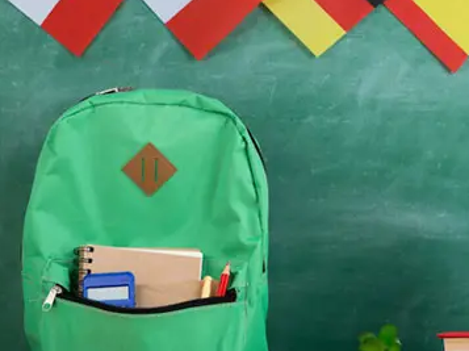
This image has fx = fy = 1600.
Q: Need depth of the spiral notebook seen at 147,271 from the camera.
A: 6.2 ft
